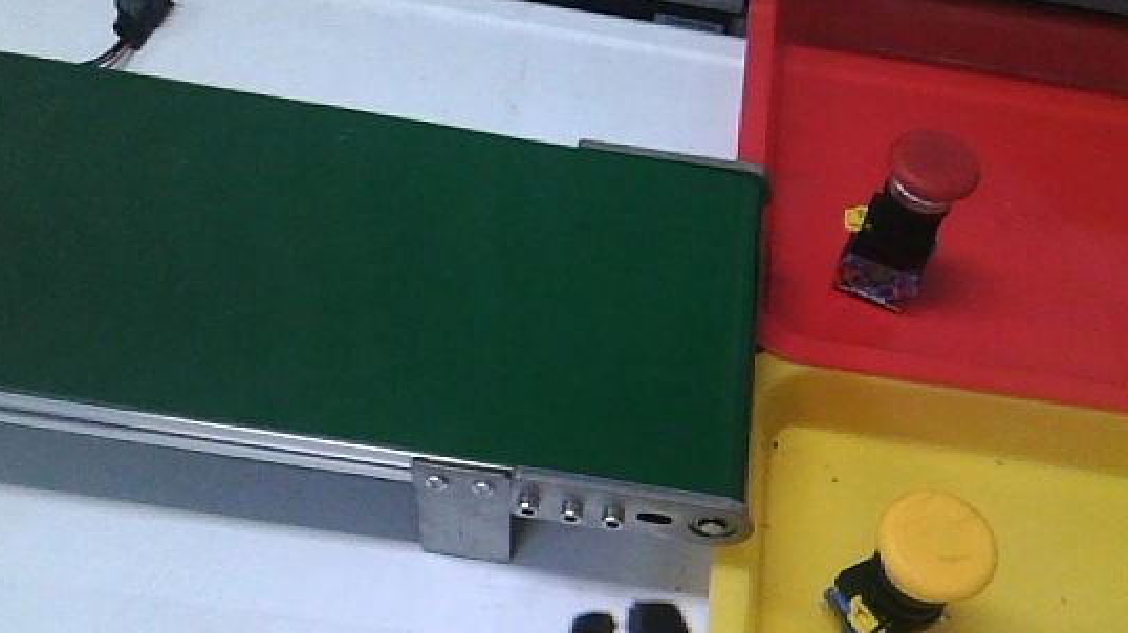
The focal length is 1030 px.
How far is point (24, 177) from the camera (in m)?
0.380
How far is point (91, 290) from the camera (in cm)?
35.7
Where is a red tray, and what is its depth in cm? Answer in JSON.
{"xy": [1112, 273], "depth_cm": 49.0}
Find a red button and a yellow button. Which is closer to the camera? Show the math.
Red button: at (934, 164), depth ≈ 41.2 cm
Yellow button: at (940, 548), depth ≈ 32.5 cm
Comparison: 32.5 < 41.2
Answer: yellow button
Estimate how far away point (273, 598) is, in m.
0.377
